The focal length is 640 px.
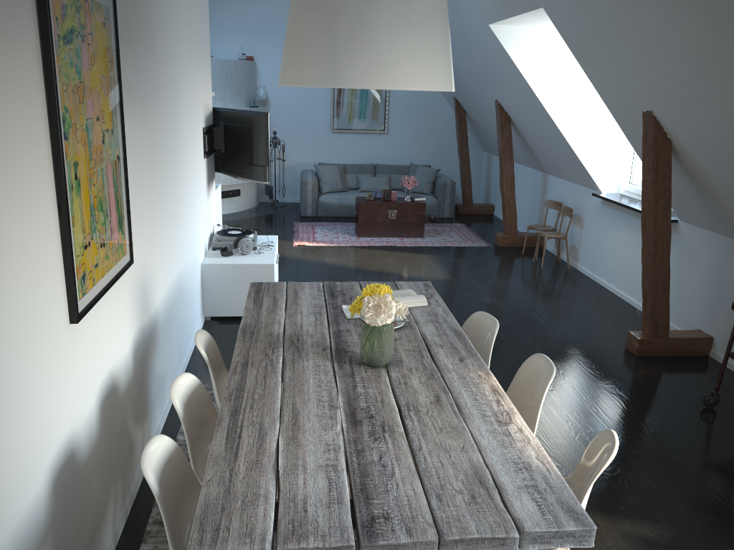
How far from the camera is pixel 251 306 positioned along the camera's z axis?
350 cm

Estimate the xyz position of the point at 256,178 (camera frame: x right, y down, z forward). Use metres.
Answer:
(-1.00, -0.87, 5.71)

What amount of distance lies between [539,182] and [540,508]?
724 centimetres

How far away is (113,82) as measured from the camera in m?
2.66

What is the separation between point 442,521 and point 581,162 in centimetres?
565

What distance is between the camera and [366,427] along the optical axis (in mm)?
2285

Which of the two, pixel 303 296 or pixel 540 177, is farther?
pixel 540 177

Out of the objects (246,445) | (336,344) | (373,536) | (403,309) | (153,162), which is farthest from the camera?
(153,162)

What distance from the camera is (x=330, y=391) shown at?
2.55m

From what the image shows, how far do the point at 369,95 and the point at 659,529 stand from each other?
8862 mm

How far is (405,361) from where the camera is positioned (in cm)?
285

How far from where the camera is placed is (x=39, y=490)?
6.45ft

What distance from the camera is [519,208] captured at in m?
9.39

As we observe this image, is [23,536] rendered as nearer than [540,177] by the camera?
Yes

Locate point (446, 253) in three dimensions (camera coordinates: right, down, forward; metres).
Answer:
(1.00, -0.26, 7.93)

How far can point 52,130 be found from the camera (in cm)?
205

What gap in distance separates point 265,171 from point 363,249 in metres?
2.57

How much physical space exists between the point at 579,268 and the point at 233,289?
4.11 meters

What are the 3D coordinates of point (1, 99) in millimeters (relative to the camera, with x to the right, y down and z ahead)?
(-987, -473, 1715)

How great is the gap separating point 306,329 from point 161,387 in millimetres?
1143

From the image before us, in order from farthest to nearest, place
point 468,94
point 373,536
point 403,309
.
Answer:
1. point 468,94
2. point 403,309
3. point 373,536

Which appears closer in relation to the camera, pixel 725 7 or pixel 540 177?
pixel 725 7

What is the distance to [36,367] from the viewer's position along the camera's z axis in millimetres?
1951
